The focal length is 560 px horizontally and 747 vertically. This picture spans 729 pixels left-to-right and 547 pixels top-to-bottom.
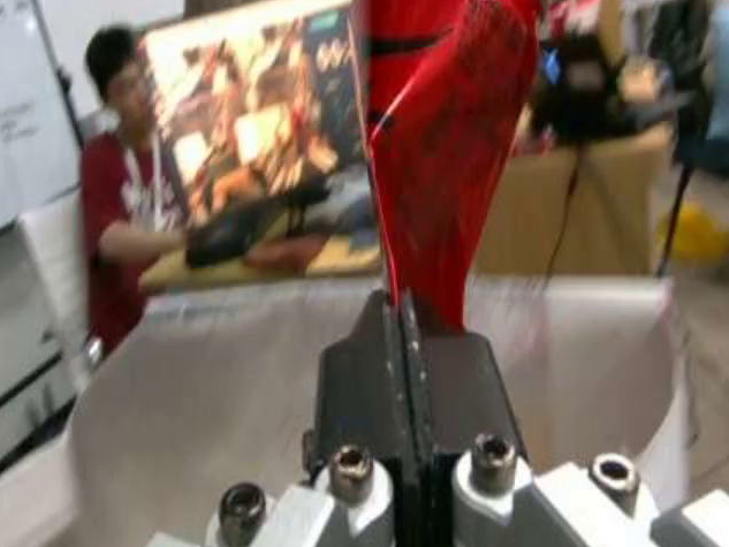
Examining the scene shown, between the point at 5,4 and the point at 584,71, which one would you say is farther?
the point at 5,4

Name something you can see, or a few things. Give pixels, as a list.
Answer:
- can [441,116]

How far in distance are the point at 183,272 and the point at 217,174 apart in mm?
252

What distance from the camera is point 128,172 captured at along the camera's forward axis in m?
1.70

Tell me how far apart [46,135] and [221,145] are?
1.51 meters

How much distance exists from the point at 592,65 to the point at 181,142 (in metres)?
0.98

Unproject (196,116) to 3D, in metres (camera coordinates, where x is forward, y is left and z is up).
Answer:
(1.244, 0.376, 0.263)

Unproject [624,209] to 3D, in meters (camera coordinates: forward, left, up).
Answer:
(1.394, -0.639, 0.119)

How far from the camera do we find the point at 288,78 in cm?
134.9

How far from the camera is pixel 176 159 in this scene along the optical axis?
1.22m

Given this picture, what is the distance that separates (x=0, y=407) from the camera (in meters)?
2.29

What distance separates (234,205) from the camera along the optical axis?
1.30 meters

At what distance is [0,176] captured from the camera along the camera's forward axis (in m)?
2.18

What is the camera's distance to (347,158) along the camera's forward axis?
4.659ft

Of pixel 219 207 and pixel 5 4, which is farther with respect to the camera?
pixel 5 4

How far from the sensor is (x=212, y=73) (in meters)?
1.26

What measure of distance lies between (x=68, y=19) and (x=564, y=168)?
2.24 metres
